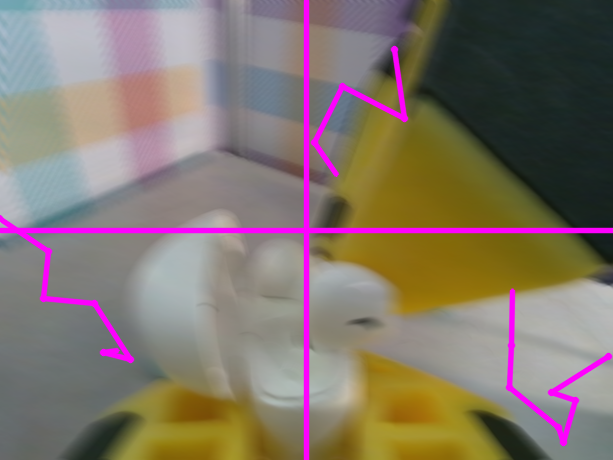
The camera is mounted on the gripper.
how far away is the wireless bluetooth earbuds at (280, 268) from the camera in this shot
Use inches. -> approximately 3.1 inches
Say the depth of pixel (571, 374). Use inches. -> approximately 15.3 inches
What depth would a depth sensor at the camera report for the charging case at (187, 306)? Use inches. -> approximately 2.2 inches
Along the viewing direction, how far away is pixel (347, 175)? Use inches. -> approximately 4.6 inches
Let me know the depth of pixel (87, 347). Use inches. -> approximately 14.1 inches
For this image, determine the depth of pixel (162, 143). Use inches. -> approximately 26.8 inches
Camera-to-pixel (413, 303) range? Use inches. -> approximately 2.5 inches
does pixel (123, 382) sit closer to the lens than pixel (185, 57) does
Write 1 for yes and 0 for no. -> 1
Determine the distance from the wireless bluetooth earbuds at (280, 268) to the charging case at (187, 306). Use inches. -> approximately 1.0 inches
